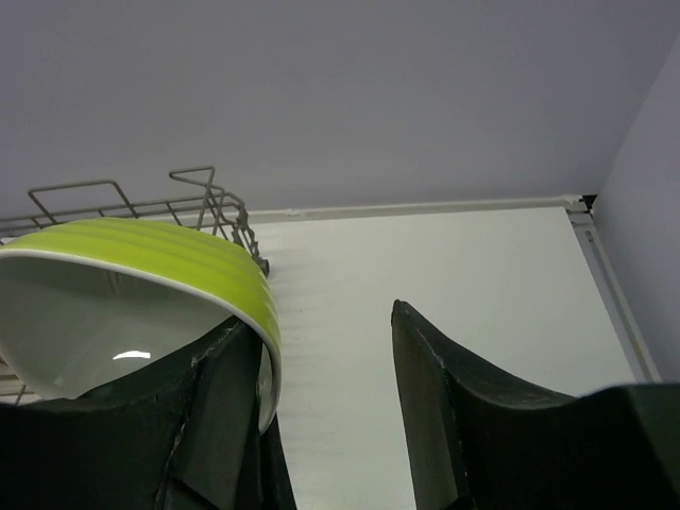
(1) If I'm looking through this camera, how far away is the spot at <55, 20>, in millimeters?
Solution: 531 millimeters
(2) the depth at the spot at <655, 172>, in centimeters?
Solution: 57.6 centimeters
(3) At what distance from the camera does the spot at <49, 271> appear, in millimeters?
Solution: 142 millimeters
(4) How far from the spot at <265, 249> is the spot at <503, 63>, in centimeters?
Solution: 46.9 centimeters
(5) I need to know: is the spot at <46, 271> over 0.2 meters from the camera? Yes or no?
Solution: no
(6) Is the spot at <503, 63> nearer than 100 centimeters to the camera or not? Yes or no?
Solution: yes
